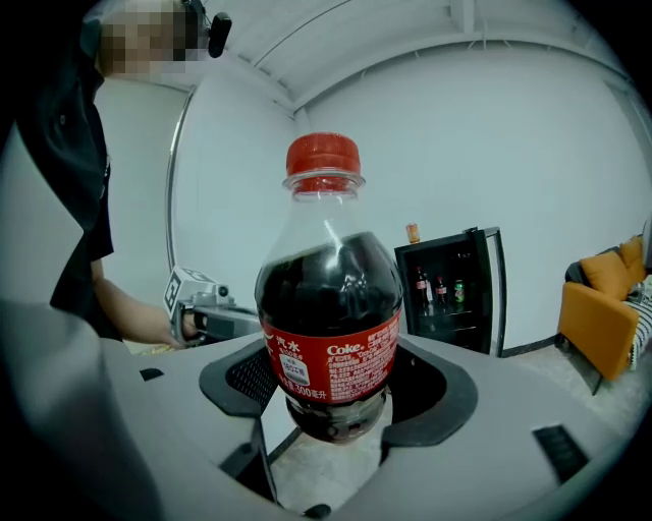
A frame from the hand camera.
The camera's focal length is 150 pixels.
Which sits in front relative to the camera, the red-capped plastic cola bottle at pixel <328, 316> or the spot at <211, 172>?
The red-capped plastic cola bottle at pixel <328, 316>

Please tell me the depth of the spot at <227, 132> as seen from the camera. No need to be exact.
67 cm

